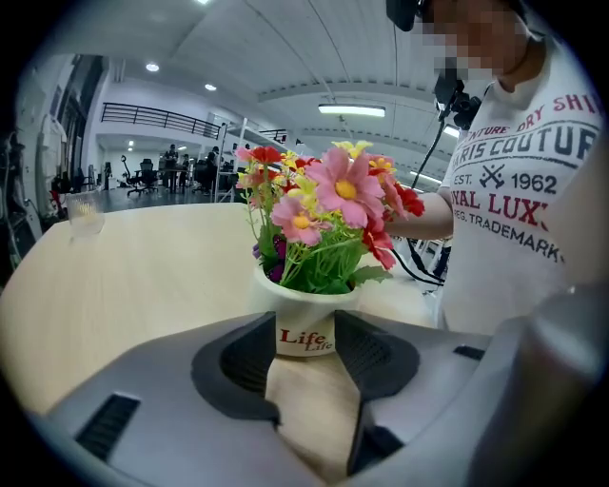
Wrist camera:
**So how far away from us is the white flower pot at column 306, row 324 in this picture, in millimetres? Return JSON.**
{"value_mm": 125}

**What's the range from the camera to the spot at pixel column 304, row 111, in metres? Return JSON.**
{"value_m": 2.822}

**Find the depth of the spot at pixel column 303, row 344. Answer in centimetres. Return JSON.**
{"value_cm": 13.1}

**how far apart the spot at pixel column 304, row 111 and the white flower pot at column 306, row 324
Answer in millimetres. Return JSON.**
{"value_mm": 4272}

